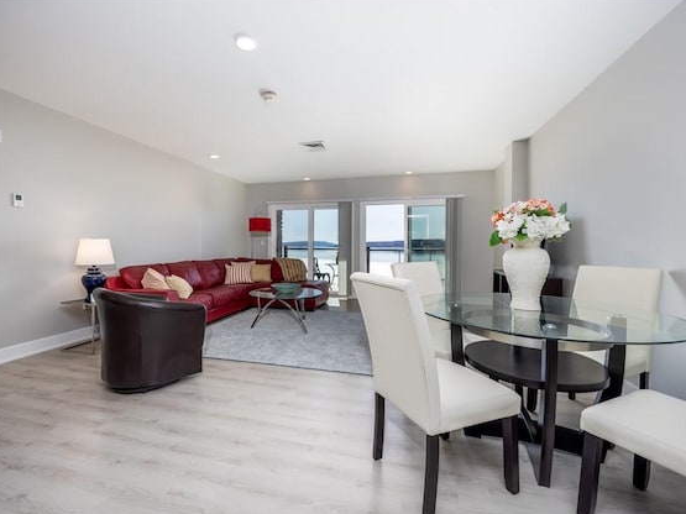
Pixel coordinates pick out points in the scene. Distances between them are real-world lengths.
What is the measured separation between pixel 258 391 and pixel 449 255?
15.7ft

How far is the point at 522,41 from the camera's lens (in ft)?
7.32

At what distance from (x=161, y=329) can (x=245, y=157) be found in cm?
348

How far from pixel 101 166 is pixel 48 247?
1165 millimetres

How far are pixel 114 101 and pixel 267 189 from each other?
4.09 m

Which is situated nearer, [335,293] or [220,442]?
[220,442]

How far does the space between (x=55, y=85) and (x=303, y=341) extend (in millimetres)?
3405

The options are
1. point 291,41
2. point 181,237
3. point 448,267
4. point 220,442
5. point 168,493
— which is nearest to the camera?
point 168,493

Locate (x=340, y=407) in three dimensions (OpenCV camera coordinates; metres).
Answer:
(-0.02, 1.02, 2.16)

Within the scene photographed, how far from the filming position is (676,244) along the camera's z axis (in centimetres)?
199

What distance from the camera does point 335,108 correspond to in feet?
10.6

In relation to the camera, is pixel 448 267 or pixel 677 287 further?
pixel 448 267

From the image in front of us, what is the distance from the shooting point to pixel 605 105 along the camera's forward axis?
2.66m

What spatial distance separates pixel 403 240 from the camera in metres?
6.58

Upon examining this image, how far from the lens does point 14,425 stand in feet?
6.01

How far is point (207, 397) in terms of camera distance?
89.1 inches

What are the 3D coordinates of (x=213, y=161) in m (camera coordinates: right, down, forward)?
(-2.21, -1.63, 5.28)

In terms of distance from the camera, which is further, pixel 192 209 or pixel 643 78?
pixel 192 209

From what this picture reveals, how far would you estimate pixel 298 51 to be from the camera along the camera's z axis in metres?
2.28

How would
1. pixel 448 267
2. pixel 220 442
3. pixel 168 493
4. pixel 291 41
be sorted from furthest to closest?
1. pixel 448 267
2. pixel 291 41
3. pixel 220 442
4. pixel 168 493

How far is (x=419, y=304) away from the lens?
1254mm

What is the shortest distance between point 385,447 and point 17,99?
14.5ft

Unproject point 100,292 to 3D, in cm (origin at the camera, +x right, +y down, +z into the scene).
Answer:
(-177, 26, 224)
